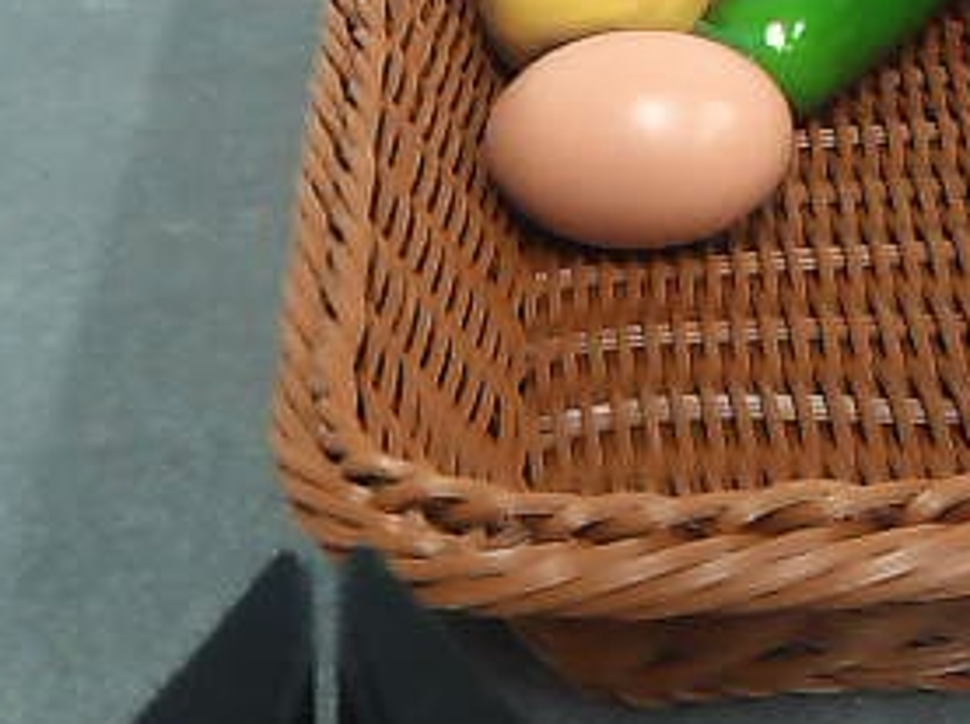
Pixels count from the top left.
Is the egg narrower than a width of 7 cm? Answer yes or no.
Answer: Yes
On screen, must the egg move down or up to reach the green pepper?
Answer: up
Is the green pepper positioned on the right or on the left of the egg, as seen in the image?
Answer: right
